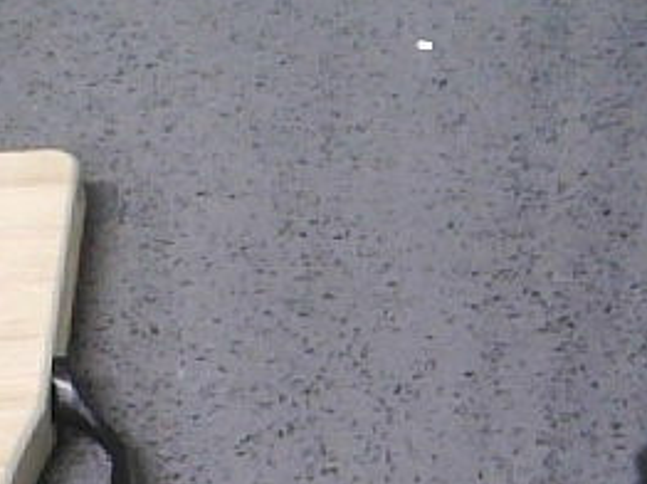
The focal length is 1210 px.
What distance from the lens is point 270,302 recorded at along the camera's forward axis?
1.136 ft

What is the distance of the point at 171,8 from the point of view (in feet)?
1.50

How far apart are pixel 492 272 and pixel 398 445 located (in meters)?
0.07

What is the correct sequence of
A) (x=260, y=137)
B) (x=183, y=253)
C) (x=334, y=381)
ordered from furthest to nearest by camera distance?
(x=260, y=137)
(x=183, y=253)
(x=334, y=381)

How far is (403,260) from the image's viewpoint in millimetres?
357

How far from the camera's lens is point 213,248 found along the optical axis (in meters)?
0.36

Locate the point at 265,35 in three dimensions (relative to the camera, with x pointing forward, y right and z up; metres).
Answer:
(0.443, -0.021, 0.076)

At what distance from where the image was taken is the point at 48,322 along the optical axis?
32.0 cm

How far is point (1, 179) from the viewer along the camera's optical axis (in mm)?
361

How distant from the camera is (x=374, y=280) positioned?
35.2cm

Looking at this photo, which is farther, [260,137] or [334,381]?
[260,137]

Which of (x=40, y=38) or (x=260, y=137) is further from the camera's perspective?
(x=40, y=38)

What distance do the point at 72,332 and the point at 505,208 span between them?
135 millimetres

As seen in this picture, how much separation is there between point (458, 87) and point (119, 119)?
116 mm

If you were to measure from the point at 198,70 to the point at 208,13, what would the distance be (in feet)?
0.12

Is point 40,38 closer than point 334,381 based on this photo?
No

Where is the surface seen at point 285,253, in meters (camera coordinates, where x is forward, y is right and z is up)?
(0.361, -0.011, -0.003)

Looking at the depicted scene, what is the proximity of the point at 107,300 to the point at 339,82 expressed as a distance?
12.2cm

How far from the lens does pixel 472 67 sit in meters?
0.42

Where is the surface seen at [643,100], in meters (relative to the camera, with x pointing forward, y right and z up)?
(0.408, 0.108, 0.048)

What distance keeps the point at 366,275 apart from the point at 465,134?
0.07m

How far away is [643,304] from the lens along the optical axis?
1.123 feet

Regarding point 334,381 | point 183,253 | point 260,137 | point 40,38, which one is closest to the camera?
point 334,381
